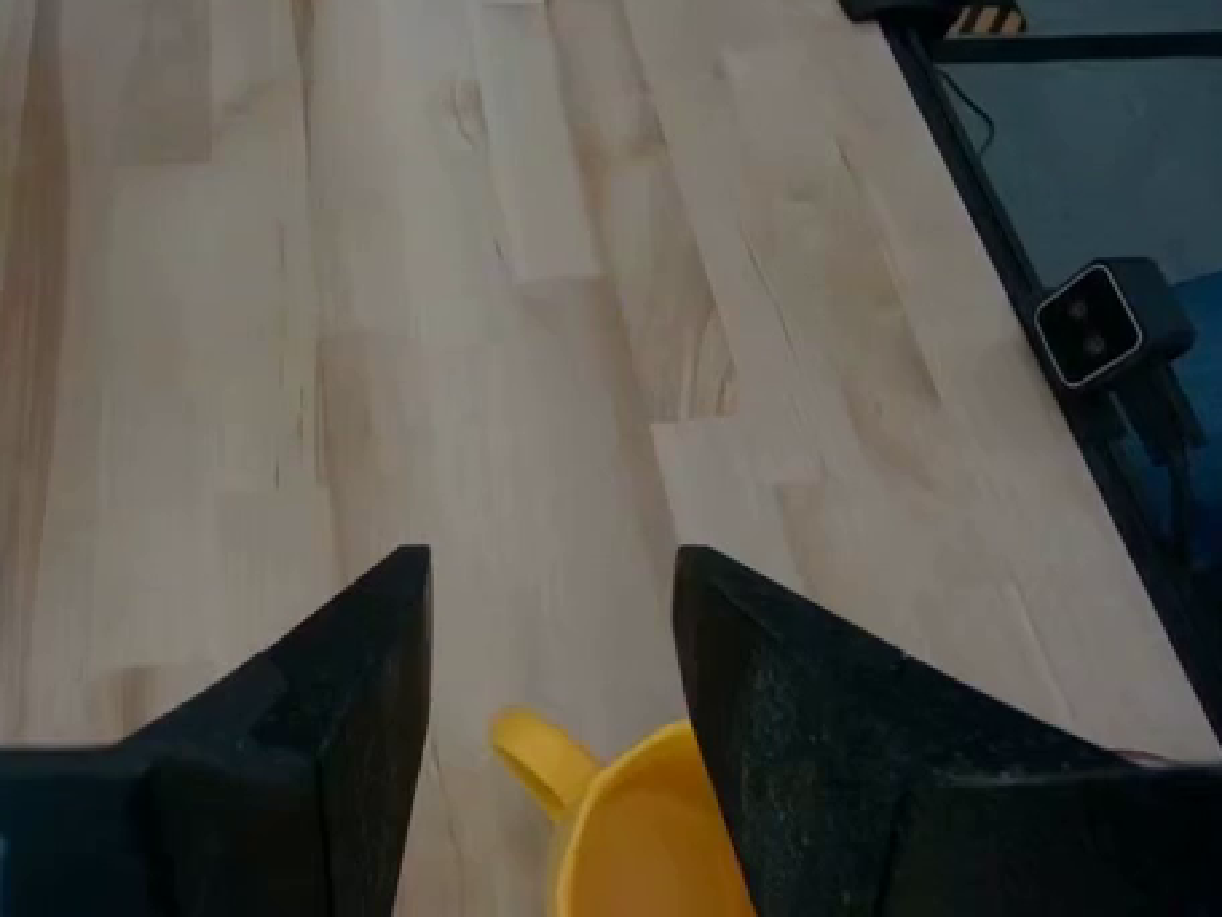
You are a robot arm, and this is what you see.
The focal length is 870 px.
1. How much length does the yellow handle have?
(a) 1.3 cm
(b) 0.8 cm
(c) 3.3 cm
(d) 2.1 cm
c
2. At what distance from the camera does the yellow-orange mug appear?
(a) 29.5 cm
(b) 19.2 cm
a
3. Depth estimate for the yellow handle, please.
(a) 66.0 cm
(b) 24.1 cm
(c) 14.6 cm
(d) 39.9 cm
b
